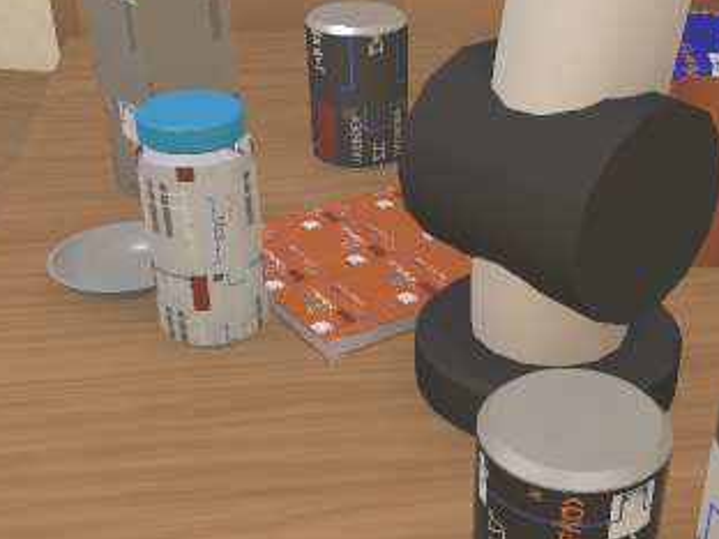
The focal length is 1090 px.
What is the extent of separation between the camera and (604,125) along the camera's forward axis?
0.47 meters

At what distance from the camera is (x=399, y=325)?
63.0 cm

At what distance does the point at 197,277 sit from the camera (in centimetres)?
59.7

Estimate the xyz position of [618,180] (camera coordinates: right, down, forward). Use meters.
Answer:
(0.112, -0.038, 0.463)

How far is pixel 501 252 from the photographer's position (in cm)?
50.7

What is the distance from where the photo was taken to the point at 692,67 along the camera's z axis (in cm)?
86.4

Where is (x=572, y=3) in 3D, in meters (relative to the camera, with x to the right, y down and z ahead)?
(0.091, -0.113, 0.465)

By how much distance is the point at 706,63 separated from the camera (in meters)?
0.87

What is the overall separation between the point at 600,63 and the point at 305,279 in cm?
25.7

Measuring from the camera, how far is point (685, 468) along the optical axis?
516 mm

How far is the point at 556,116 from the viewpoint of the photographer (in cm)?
48.0
